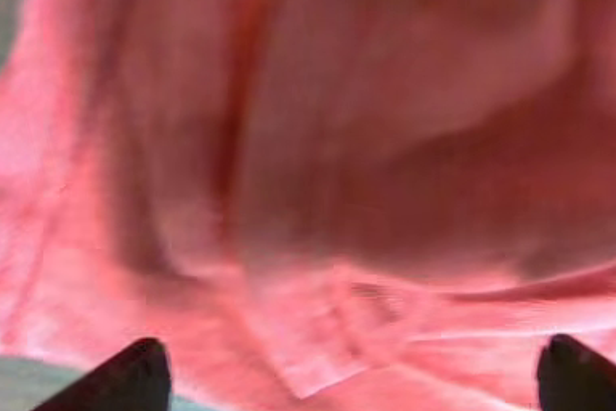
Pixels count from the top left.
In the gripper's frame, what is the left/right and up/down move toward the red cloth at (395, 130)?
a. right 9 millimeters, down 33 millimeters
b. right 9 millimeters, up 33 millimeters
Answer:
b
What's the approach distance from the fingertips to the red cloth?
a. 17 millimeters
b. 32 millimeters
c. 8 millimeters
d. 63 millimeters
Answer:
b
